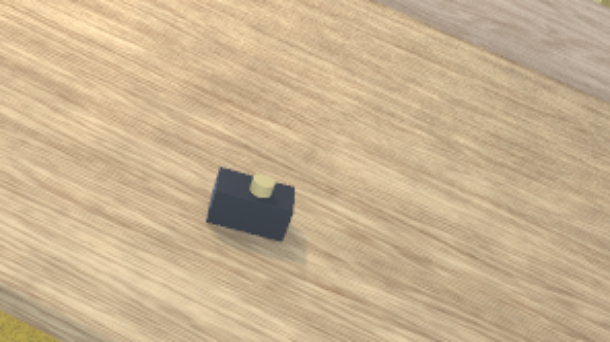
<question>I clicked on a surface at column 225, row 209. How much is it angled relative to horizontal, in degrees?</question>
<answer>90°.</answer>
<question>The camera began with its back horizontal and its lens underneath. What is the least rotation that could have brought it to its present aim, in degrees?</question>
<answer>60°.</answer>
